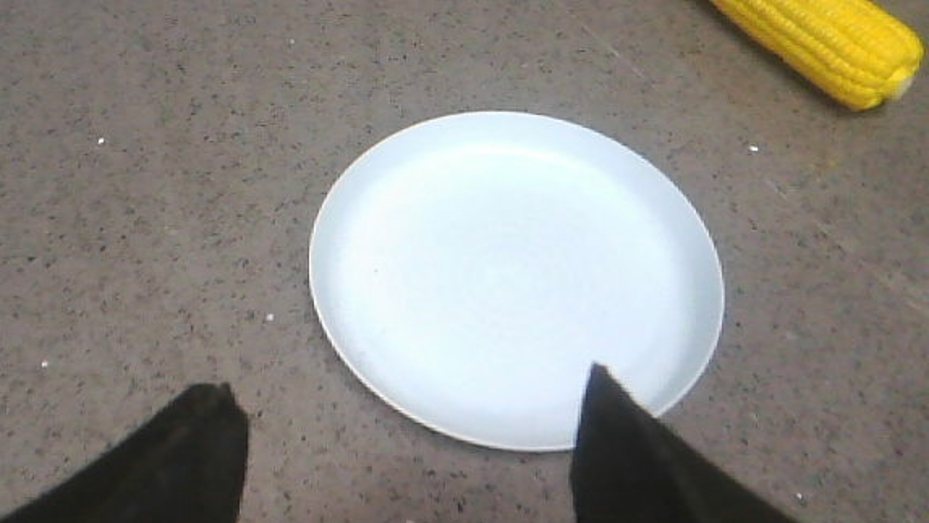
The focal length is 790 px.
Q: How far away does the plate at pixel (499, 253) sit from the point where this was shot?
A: around 37.2 centimeters
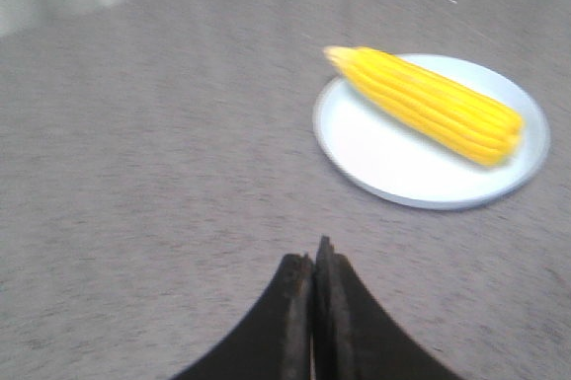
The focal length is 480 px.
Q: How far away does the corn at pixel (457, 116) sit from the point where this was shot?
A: around 36.4 centimeters
